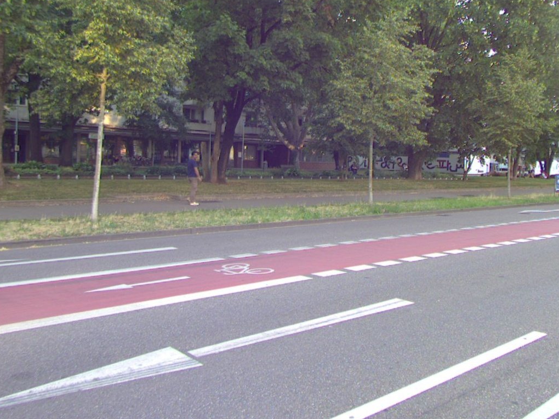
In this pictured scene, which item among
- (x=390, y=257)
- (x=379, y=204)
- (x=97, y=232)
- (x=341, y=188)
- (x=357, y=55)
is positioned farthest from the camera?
(x=341, y=188)

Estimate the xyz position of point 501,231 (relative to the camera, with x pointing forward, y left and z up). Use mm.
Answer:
(13254, -5235, -487)

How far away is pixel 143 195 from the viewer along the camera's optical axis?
18898 mm

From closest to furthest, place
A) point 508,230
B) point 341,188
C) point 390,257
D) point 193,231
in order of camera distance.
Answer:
point 390,257
point 193,231
point 508,230
point 341,188

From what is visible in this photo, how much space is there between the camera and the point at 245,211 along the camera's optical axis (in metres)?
16.1

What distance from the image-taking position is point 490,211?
1972cm

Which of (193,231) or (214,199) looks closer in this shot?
(193,231)

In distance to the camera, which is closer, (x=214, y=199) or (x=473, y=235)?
(x=473, y=235)

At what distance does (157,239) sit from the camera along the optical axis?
36.1 feet

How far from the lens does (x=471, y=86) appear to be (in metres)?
27.6

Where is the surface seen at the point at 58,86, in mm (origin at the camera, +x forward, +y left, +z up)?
(11465, 4809, 2574)

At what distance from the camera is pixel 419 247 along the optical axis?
10.3m

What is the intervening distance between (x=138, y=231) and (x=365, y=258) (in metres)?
5.01

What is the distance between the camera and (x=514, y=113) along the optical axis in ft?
85.3

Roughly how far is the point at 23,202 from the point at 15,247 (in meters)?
6.10

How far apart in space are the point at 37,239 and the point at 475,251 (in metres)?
8.09

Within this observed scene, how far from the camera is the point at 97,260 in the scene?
27.6 ft

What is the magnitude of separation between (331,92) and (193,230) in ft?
26.8

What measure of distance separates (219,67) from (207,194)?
5044 millimetres

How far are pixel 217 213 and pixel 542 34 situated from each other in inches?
899

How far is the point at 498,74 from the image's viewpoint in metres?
26.6

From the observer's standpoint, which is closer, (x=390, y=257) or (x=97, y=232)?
(x=390, y=257)

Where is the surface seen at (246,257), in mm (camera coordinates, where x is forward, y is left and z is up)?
(8975, 547, -742)
